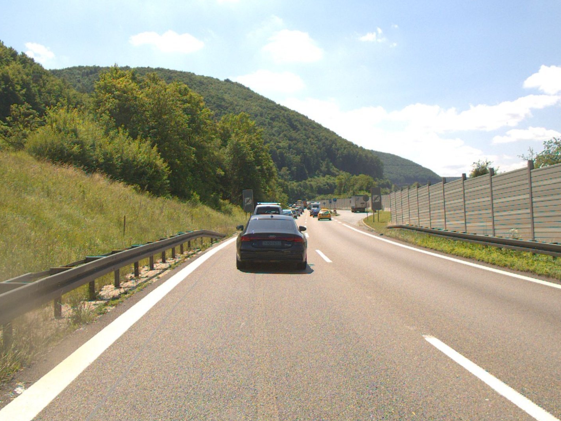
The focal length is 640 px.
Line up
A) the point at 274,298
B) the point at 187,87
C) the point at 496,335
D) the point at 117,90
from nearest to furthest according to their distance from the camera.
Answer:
the point at 496,335 → the point at 274,298 → the point at 117,90 → the point at 187,87

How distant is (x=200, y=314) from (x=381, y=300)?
3.55 metres

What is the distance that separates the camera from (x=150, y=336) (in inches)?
305

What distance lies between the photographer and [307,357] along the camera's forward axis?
22.4 feet

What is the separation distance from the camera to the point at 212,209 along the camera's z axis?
228 ft

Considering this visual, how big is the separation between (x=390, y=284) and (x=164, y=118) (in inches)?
2049

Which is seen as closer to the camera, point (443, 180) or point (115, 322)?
point (115, 322)

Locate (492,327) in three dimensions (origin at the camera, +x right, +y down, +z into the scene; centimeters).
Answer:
(289, 153, 885)

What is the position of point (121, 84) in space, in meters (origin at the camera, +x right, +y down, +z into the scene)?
(-16.42, -12.42, 65.40)

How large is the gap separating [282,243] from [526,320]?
24.8ft

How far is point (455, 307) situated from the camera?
10.8 m

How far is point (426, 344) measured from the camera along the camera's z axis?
761 centimetres

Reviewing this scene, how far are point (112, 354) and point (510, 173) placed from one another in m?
21.0

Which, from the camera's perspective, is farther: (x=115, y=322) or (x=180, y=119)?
(x=180, y=119)

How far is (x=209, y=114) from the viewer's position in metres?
79.3

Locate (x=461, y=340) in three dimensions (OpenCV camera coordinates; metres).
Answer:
(2.22, 1.53, 7.94)

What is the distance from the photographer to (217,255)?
2170 centimetres

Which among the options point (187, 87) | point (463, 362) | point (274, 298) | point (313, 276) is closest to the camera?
point (463, 362)

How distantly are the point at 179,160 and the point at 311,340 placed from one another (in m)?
56.8

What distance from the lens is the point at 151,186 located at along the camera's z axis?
56.1 m

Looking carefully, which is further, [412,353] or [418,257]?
[418,257]

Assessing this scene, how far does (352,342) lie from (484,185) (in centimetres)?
2183

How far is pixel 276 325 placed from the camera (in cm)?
863
